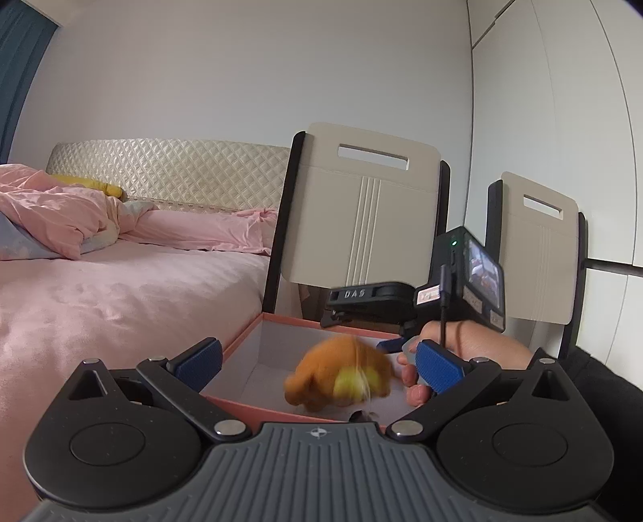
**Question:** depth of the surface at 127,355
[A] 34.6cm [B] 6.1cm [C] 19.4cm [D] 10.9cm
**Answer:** C

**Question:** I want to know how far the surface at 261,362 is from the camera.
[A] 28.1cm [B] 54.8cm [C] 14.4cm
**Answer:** B

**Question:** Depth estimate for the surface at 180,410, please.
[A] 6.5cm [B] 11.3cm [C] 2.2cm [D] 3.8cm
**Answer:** A

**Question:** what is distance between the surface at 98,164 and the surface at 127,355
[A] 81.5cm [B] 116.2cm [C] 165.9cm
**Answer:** C

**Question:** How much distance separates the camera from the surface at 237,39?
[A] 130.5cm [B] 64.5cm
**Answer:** A

